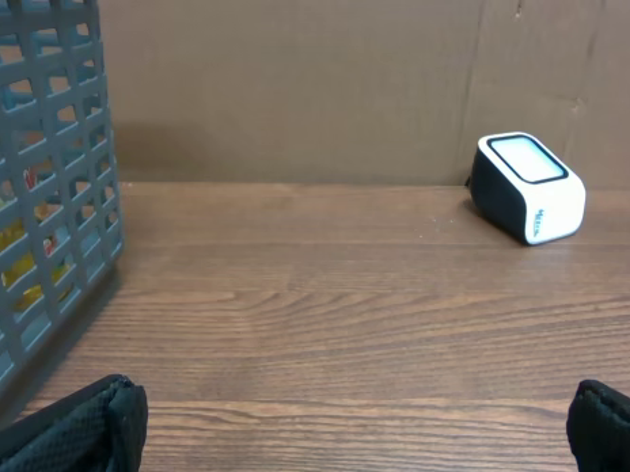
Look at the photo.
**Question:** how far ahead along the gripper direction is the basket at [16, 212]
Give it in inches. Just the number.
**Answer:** 6.1

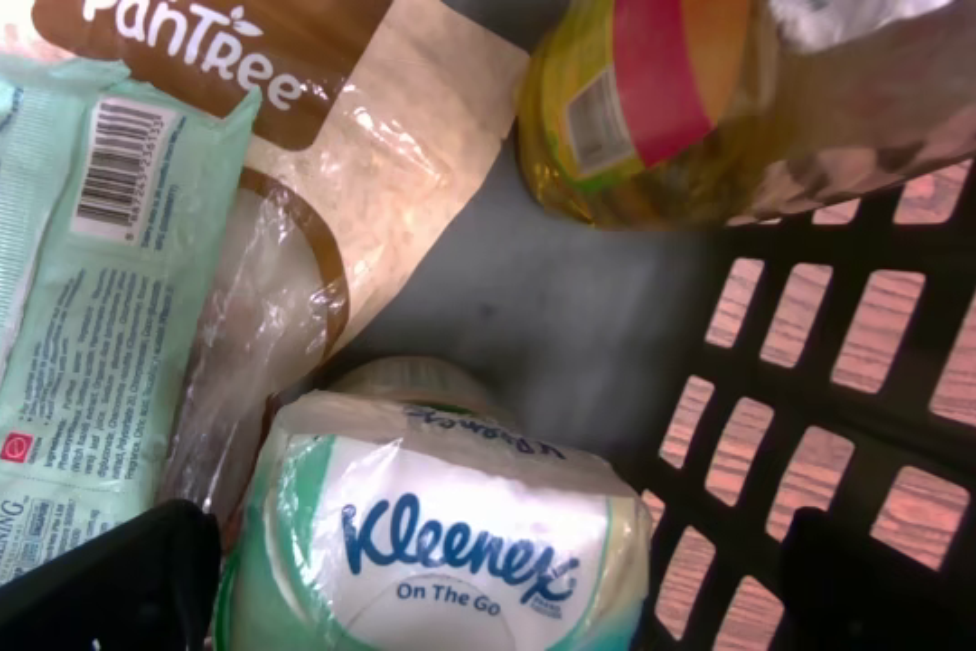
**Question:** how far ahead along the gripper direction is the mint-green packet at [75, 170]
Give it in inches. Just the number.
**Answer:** 1.9

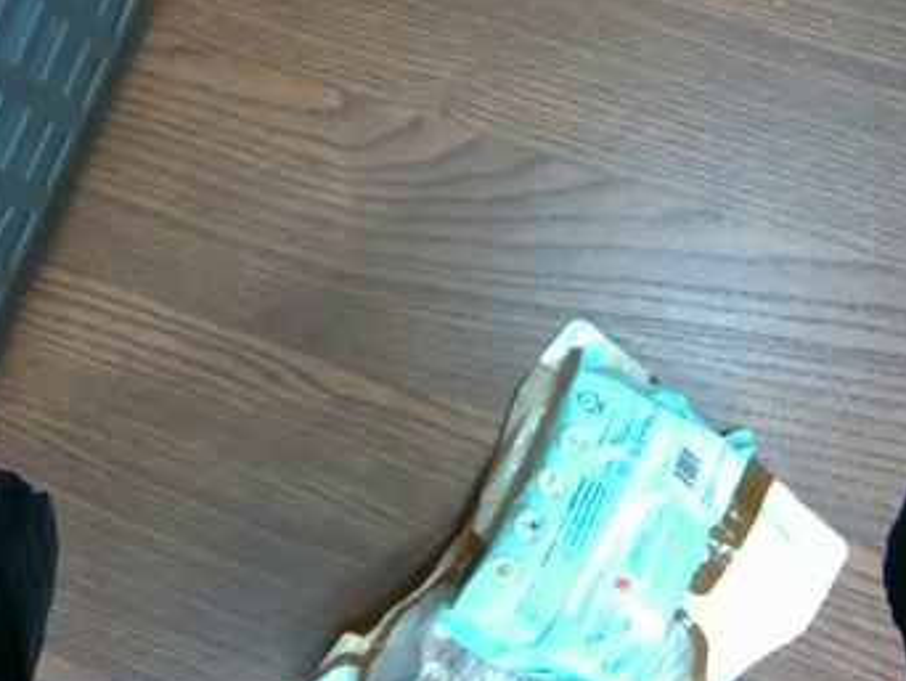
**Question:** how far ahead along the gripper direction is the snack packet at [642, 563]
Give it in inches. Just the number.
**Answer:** 6.7

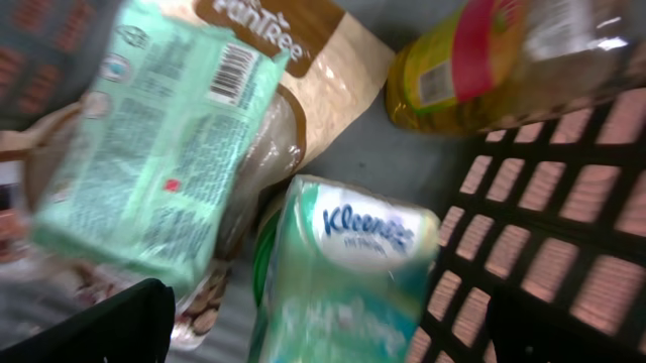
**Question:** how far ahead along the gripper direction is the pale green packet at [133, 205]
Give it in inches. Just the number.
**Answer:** 2.0

